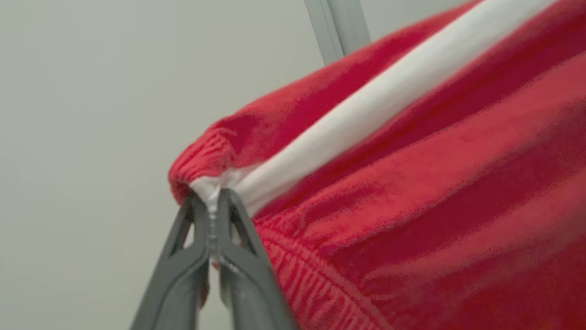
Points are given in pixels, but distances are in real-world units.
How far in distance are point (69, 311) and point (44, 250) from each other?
0.219 ft

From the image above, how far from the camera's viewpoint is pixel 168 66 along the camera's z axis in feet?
1.221

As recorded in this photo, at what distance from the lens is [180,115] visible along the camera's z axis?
14.88 inches

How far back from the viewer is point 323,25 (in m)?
0.446

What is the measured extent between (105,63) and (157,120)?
78 mm

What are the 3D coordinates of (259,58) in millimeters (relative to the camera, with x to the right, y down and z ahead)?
(-38, -119, 413)

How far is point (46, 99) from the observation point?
1.062 feet

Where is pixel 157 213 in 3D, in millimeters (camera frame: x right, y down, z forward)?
(-141, 52, 373)

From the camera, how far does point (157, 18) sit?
0.366m

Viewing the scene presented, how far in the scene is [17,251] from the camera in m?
0.316

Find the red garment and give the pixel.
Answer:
(490, 201)

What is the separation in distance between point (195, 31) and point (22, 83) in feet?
0.601

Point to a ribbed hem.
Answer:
[340,314]

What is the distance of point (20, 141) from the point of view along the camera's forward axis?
0.316m

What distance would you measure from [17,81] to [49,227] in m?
0.148

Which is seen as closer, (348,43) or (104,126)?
(104,126)

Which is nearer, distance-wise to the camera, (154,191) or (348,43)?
(154,191)

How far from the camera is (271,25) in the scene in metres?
0.419

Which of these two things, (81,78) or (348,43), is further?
(348,43)
